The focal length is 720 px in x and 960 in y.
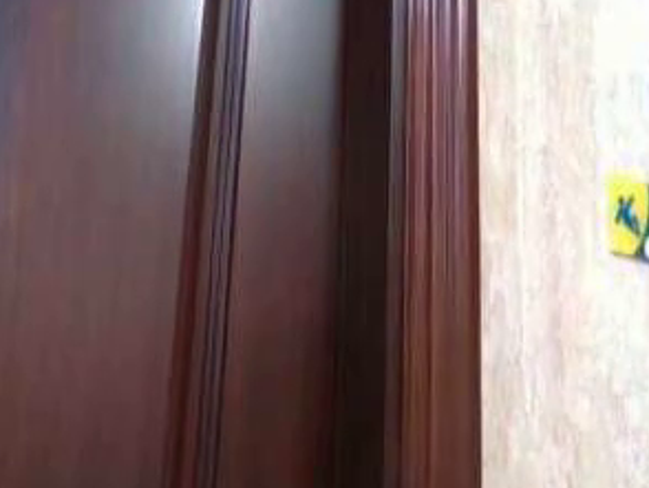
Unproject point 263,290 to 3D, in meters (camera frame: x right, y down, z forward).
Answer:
(-0.058, 0.032, 0.663)

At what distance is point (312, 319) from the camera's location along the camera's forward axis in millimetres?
674

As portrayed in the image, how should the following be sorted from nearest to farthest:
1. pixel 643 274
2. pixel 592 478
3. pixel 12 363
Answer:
pixel 12 363, pixel 592 478, pixel 643 274

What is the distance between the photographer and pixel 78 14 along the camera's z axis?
2.171 feet

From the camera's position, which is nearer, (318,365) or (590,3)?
(318,365)

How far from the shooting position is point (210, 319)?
0.637 m

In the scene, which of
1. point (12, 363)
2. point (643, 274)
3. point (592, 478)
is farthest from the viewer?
point (643, 274)

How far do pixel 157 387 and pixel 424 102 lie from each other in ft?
0.972

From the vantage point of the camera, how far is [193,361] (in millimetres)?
621

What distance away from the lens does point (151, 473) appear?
1.911 feet

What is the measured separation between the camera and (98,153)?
0.635 meters

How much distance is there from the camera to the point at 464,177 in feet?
2.110

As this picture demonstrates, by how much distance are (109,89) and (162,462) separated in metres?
0.263

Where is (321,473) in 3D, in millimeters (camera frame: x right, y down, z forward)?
(-5, 153, 639)

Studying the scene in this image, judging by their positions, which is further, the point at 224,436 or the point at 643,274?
the point at 643,274

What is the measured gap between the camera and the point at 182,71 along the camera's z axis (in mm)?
689

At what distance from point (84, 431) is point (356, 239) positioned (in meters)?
0.275

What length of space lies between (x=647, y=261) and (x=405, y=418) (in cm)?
28.7

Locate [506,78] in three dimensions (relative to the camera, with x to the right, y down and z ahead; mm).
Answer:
(165, -114, 709)

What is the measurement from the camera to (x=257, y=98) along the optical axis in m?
0.711

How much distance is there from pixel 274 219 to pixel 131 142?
144 mm

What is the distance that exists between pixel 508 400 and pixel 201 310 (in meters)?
0.266

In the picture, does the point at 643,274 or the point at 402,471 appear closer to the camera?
the point at 402,471
